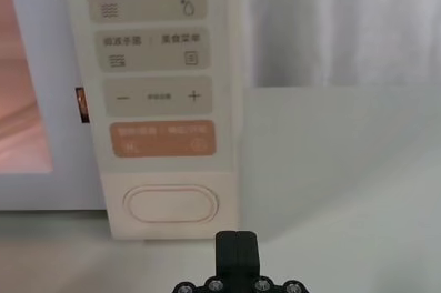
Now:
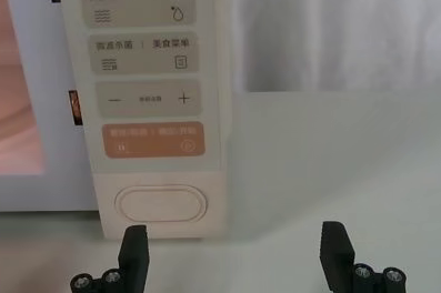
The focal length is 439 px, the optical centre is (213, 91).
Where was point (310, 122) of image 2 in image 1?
[322, 119]
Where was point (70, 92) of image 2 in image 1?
[77, 89]
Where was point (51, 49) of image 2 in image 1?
[57, 45]
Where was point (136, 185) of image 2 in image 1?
[144, 185]
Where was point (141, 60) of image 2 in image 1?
[150, 56]
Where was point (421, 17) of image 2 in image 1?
[436, 10]
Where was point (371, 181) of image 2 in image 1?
[386, 180]
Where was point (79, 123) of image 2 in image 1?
[86, 121]
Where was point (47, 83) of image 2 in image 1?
[53, 80]
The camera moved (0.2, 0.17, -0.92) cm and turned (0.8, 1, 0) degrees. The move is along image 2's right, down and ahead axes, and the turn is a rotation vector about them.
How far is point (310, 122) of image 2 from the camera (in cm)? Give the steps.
Same point in image 1: (322, 119)
Lens distortion: small
Corrected for the turn = (322, 119) rotated by (-0.8, -1, 0) degrees = (314, 125)
Shift in x = 314 - 310 = 4 px, too small to triangulate
Depth by eye ~ 44.6 cm
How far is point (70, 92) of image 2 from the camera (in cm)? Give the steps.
Same point in image 1: (77, 89)
Lens distortion: small
Corrected for the turn = (77, 89) rotated by (-0.8, -1, 0) degrees = (69, 95)
Shift in y = 95 - 92 = 3 px, too small to triangulate
Depth by eye ~ 24.6 cm
